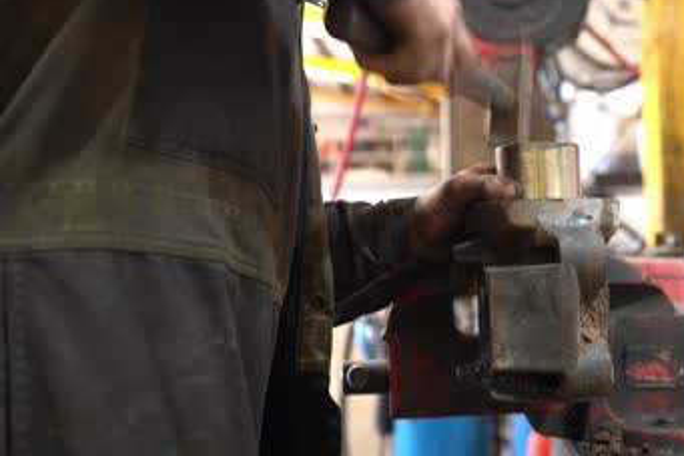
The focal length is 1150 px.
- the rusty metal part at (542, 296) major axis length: 0.157 m
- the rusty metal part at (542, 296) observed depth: 0.883 m
